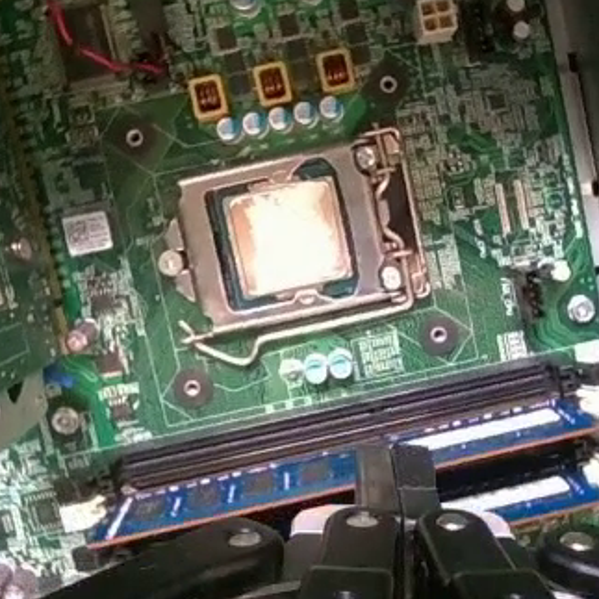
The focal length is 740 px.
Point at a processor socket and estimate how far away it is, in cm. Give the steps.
Location: (297, 245)
Opposite edges: (175, 282), (415, 220)
Apparent size = √((415 − 175)² + (282 − 220)²) = 248 px
Actual size ≈ 7.2 cm
Depth = focal length × actual size ÷ apparent size = 740 × 7.2 ÷ 248 = 21.5 cm
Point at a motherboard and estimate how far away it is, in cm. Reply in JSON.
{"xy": [190, 195], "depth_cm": 20.9}
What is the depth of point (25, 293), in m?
0.19
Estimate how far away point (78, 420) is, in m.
0.22
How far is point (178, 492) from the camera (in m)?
0.21
